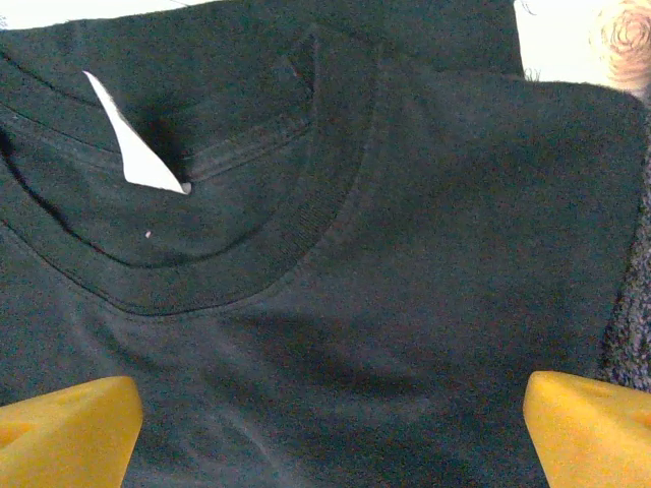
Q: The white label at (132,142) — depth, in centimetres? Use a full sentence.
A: Measured from the camera, the white label at (132,142) is 16.1 cm away.
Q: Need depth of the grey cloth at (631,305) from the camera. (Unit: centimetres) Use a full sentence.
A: The grey cloth at (631,305) lies at roughly 13.6 cm from the camera.
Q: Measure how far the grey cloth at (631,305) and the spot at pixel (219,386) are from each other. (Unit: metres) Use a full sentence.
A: As the crow flies, the grey cloth at (631,305) to the spot at pixel (219,386) is 0.161 m.
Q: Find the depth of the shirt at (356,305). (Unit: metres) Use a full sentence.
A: The camera sees the shirt at (356,305) at a depth of 0.158 m.
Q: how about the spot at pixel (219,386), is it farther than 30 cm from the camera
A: No.
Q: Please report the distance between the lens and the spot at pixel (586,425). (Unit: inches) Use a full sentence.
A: The z-distance from the camera to the spot at pixel (586,425) is 2.9 in.
